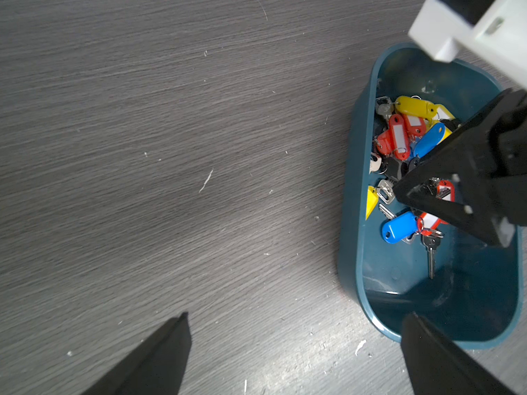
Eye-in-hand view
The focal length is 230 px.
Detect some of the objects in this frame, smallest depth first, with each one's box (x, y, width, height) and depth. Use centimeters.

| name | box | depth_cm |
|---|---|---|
| blue plastic bin | [338, 44, 185, 305] | 23.4 |
| silver metal key | [375, 97, 19, 29] | 26.1 |

